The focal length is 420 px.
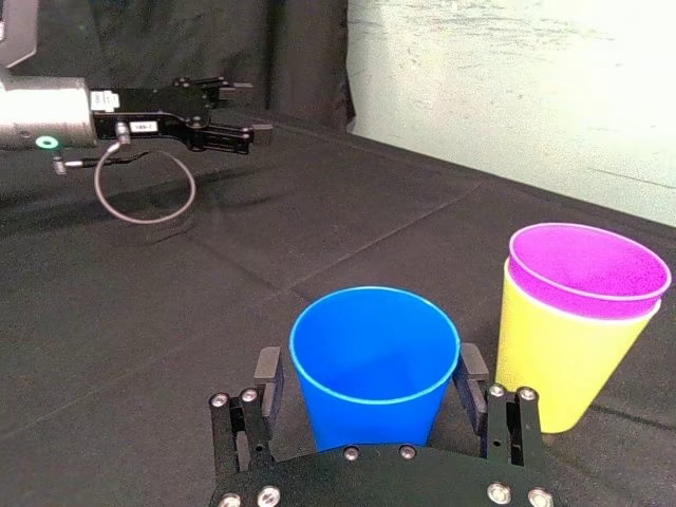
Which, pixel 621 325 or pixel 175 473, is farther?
pixel 175 473

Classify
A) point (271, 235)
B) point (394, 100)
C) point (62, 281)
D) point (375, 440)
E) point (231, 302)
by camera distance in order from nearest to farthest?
1. point (375, 440)
2. point (231, 302)
3. point (62, 281)
4. point (271, 235)
5. point (394, 100)

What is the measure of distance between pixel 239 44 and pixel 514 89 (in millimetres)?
522

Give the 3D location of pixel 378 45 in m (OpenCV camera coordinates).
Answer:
(0.081, -0.479, 0.923)

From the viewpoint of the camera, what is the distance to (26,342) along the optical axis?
0.271 metres

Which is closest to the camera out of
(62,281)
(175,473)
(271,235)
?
(175,473)

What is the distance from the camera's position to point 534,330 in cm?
17.9

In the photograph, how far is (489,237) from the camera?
0.390 metres

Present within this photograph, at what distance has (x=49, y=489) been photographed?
18.9 centimetres

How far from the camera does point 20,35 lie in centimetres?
29.4

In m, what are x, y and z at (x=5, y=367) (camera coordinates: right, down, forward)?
(-0.206, 0.066, 0.253)

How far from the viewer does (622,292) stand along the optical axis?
0.193 meters

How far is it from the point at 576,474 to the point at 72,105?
418 millimetres

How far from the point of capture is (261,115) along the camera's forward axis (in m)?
0.797

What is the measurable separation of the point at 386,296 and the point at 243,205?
0.307 m

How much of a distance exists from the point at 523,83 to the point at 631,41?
162 millimetres

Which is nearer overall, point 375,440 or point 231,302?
point 375,440

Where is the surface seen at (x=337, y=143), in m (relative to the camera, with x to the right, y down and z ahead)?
(-0.007, -0.183, 0.649)

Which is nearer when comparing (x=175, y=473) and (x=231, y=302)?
(x=175, y=473)

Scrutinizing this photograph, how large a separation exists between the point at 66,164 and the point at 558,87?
0.705 metres

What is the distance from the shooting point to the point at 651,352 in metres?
0.263

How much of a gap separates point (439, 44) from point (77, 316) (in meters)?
0.791

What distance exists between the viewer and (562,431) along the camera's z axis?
0.213m
